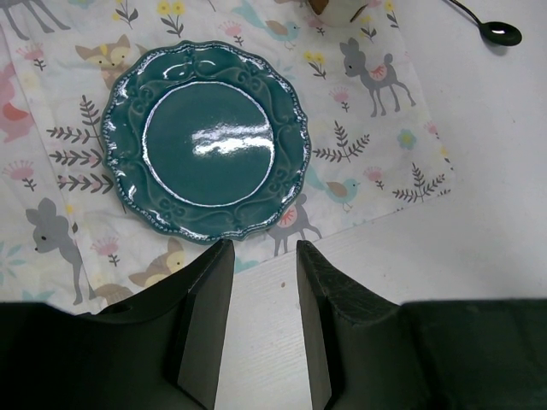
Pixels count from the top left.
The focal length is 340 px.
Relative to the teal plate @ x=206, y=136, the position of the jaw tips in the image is lower.
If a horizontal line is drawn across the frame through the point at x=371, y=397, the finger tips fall above it.
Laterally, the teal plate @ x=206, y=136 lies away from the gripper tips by 6.4cm to the left.
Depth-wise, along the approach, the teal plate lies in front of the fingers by 19.2cm.
